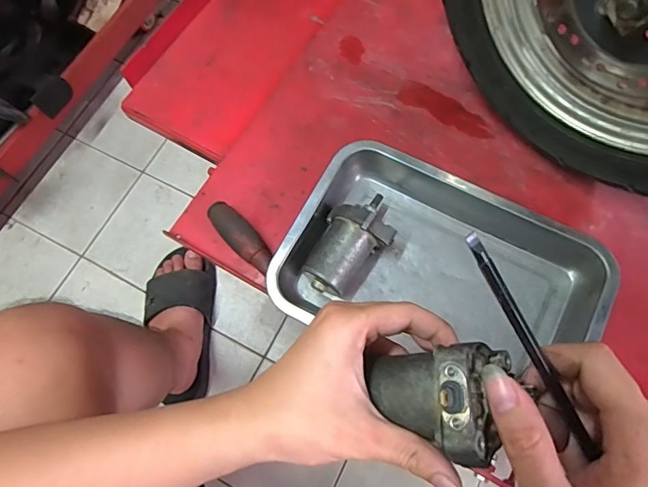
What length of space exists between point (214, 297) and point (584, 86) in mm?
631

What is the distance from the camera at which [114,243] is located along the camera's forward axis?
0.868 meters

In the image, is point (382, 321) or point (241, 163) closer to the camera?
point (382, 321)

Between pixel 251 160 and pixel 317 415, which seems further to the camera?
pixel 251 160

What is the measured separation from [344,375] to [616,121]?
394mm

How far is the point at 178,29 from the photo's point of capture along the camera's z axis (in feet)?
2.048

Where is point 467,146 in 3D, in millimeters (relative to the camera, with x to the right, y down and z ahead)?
(172, -117, 551)

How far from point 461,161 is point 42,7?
856mm

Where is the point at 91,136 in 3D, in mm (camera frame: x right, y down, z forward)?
(-482, -222, 952)

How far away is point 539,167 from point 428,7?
0.263m

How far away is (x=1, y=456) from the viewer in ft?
0.803

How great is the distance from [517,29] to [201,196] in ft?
1.255

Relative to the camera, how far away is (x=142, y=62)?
60.2 cm

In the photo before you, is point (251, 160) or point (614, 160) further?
point (251, 160)

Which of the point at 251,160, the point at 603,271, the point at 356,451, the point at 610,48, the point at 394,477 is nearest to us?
the point at 356,451

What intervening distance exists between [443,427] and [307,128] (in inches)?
16.24

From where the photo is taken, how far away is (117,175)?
907 millimetres

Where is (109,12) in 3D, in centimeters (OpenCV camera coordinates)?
(-41.9, -45.1, 89.8)

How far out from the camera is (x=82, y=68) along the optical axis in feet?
2.957

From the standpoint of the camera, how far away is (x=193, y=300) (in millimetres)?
753

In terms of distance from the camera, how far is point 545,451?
208mm

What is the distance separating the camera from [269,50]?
23.99 inches

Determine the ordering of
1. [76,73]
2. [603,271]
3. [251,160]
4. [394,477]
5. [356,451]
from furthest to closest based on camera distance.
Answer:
[76,73] → [394,477] → [251,160] → [603,271] → [356,451]
